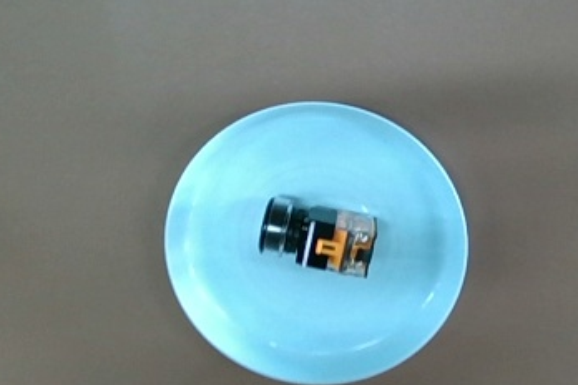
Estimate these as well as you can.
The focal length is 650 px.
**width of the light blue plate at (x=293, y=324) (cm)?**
About 18.3 cm

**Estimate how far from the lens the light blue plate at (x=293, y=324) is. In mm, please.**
About 425 mm

